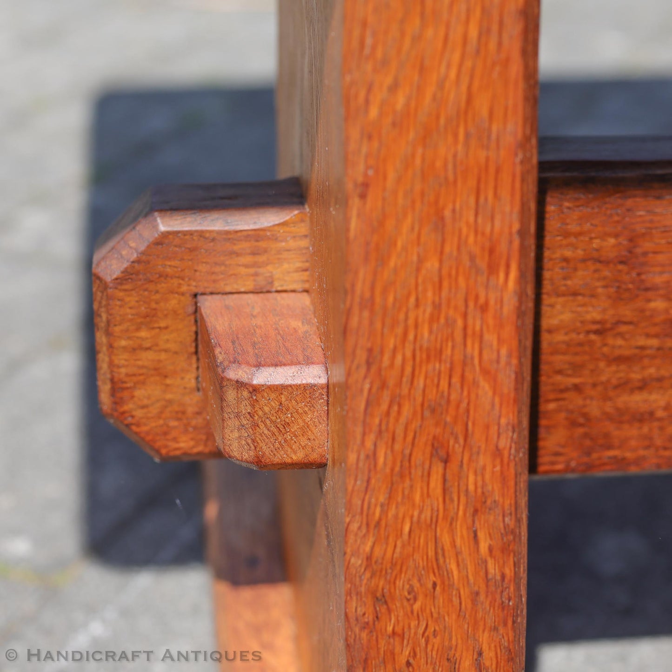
Give me the range from the camera to the wooden wedge peg at column 264, row 379.
A: 48.7 cm
B: 125.7 cm
C: 78.2 cm
D: 30.3 cm
D

gripper aperture needed for the wooden wedge peg at column 264, row 379?
A: 2.8 cm
B: 19.1 cm
C: 5.3 cm
D: 10.1 cm
A

